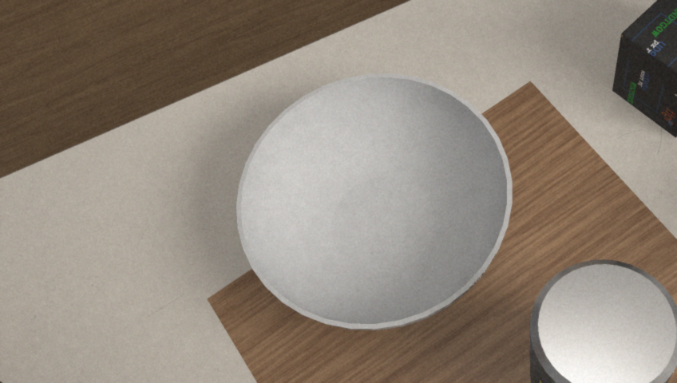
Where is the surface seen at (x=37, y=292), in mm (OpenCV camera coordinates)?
(-213, 72, 647)

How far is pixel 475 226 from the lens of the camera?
587mm

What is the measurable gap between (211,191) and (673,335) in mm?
336

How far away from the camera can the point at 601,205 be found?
594 millimetres

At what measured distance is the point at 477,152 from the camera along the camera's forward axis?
1.944 feet

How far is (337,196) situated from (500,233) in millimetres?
131

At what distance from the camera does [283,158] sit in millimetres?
617

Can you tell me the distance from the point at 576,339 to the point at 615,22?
0.935ft

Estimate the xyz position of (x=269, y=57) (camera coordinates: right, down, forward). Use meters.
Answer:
(-0.122, -0.235, 1.608)

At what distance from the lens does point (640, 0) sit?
0.651m

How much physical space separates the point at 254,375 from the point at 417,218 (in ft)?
0.488

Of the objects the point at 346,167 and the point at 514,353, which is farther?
the point at 346,167

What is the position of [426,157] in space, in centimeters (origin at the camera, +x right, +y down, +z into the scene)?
(6.0, -2.3, 62.1)

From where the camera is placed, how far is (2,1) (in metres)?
1.781

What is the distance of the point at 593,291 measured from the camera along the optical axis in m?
0.461

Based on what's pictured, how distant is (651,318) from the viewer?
45.0cm

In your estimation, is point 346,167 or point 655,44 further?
point 346,167

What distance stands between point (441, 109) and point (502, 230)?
0.103m

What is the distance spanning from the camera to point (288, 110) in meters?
0.605

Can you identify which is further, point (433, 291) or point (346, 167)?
point (346, 167)

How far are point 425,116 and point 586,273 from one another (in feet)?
0.612
